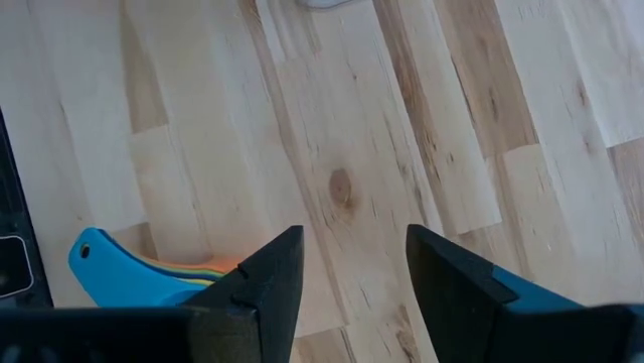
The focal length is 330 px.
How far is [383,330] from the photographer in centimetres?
24.8

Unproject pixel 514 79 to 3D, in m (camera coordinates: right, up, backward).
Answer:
(0.141, 0.078, -0.246)

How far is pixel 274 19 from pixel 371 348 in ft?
0.875

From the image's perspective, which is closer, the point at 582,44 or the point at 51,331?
the point at 51,331

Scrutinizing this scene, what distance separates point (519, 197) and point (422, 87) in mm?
111

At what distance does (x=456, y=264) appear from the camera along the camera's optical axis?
0.076 m

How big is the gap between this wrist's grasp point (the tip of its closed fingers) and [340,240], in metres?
0.144

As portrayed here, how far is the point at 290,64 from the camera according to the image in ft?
0.838

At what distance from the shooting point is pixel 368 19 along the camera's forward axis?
25.3cm

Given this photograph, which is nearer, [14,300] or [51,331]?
[51,331]

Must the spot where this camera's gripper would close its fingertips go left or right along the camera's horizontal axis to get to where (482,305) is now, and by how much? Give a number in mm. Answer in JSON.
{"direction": "right", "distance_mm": 20}

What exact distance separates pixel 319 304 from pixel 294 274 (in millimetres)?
181

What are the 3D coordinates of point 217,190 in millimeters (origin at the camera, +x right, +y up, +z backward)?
(-87, -6, -257)

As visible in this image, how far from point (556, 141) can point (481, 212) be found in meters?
0.078

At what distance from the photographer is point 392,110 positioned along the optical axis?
0.251m

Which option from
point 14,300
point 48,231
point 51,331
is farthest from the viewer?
point 48,231

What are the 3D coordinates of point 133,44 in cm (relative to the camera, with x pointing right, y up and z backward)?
(-15.9, 11.2, -26.3)

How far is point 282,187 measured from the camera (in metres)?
0.254

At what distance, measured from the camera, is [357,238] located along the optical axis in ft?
0.821

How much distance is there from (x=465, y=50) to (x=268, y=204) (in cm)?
19.2

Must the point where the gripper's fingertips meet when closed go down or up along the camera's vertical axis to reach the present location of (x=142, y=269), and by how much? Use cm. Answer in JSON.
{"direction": "down", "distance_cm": 3.4}

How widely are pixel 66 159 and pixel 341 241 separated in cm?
23.4

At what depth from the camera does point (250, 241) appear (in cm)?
25.5

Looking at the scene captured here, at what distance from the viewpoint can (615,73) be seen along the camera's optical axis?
0.793 ft

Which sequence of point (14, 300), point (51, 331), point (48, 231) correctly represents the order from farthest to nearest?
point (48, 231)
point (14, 300)
point (51, 331)

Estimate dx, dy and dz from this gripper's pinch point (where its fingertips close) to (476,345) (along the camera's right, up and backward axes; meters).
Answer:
(0.020, -0.015, 0.043)
